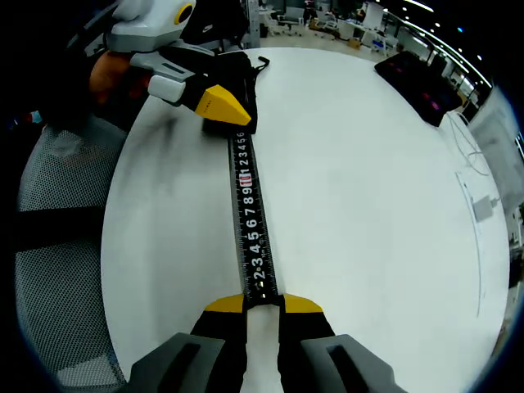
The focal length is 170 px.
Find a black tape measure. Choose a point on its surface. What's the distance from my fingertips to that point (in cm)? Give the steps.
Where the fingertips would meet: pixel (269, 288), depth ≈ 12.5 cm
Black tape measure: pixel (255, 259), depth ≈ 11.5 cm
Forward = object depth − fingertip depth = 11.5 − 12.5 = -1.0 cm
Right of the fingertips ≈ -1.0 cm
Down from the fingertips ≈ -2.7 cm
Total distance = √(forward² + right² + down²) = √((-1.0)² + (-1.0)² + (-2.7)²) = 3.0 cm
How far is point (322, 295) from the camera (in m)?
0.124
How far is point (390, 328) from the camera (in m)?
0.104
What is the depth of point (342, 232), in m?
0.142
